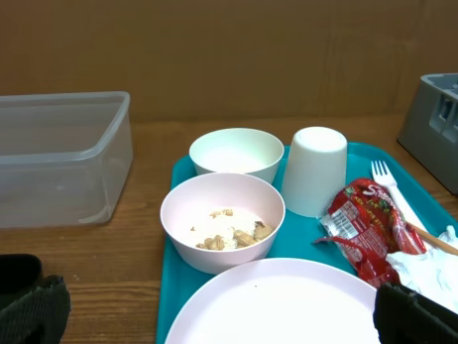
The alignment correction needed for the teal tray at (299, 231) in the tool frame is 82 mm to the right and 130 mm down.
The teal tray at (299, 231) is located 264 mm from the end effector's fingertips.
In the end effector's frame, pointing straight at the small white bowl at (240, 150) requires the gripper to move down.
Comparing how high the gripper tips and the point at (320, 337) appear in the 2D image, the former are higher.
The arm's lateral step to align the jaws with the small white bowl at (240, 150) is 24 mm to the right.
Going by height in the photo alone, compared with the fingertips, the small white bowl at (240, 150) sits higher.
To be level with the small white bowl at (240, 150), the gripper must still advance 353 mm.
